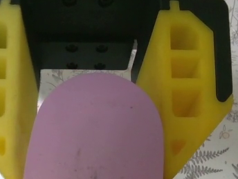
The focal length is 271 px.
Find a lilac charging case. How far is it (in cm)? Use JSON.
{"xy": [93, 172], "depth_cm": 7.4}
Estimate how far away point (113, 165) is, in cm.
7.4
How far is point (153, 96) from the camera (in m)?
0.097
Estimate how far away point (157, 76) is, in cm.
9.4
